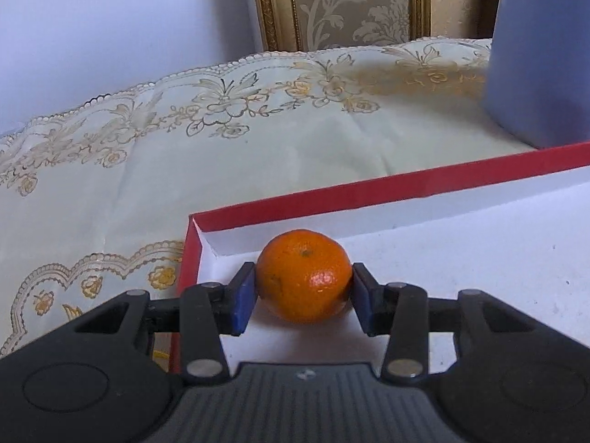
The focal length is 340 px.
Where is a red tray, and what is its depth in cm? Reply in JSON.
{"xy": [407, 181], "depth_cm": 18.5}
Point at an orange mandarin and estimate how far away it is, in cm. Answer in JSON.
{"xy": [304, 275], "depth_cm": 13.2}
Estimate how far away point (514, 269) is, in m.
0.16
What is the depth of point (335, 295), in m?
0.13
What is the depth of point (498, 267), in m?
0.17
